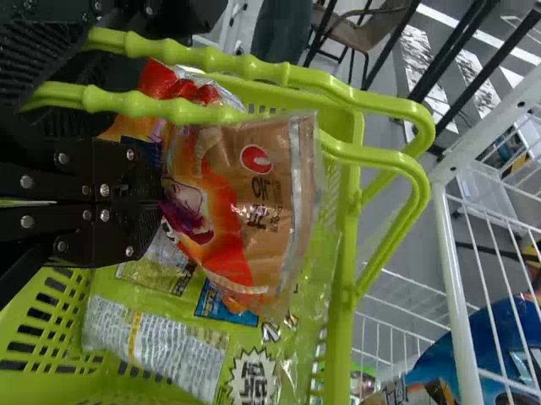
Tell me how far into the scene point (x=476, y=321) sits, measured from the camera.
36.2 centimetres.

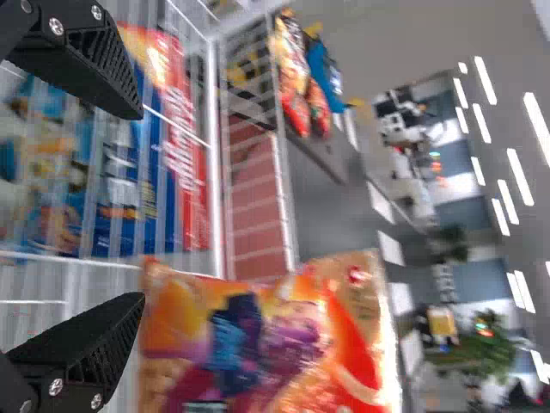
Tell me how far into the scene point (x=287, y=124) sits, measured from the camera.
118.2 centimetres.

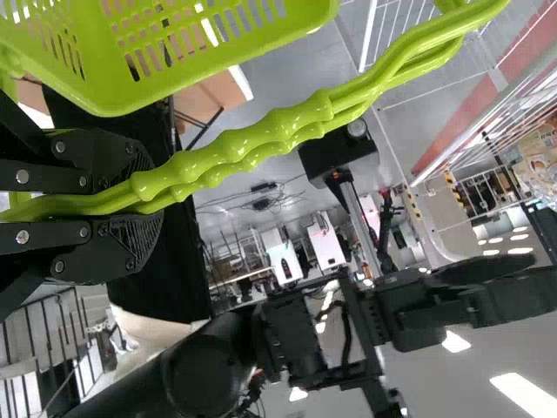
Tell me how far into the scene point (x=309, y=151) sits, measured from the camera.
267.0 centimetres.

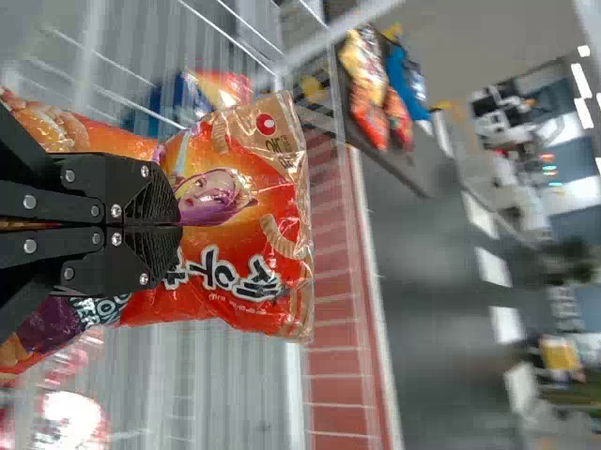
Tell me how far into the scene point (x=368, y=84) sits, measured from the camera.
127.0 centimetres.

